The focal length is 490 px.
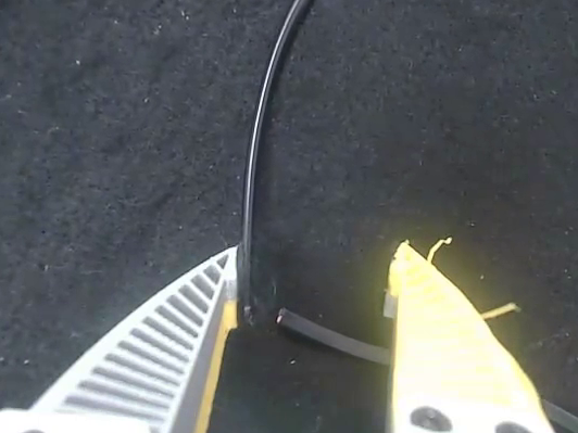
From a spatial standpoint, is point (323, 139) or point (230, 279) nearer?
point (230, 279)

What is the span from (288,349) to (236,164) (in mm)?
57

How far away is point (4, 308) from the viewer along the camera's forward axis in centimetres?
13.2

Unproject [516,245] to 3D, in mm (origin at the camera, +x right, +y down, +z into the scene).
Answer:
(76, 10, 166)

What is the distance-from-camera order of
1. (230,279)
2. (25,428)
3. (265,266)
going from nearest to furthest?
1. (25,428)
2. (230,279)
3. (265,266)

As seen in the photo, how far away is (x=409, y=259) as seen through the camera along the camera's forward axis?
0.123m

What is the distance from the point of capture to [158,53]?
0.470 feet

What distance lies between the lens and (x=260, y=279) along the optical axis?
0.147m

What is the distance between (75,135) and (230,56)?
0.164ft

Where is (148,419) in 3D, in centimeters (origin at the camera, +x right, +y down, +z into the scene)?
(-2.3, 3.2, 8.1)

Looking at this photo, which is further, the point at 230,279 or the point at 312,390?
the point at 312,390

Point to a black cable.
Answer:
(260, 118)

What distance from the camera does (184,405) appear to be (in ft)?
0.286

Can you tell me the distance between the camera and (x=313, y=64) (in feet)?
0.503

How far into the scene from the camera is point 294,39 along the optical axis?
15.2cm

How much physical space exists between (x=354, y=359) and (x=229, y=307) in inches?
2.06

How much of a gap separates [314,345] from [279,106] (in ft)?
0.239

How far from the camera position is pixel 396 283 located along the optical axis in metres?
0.117
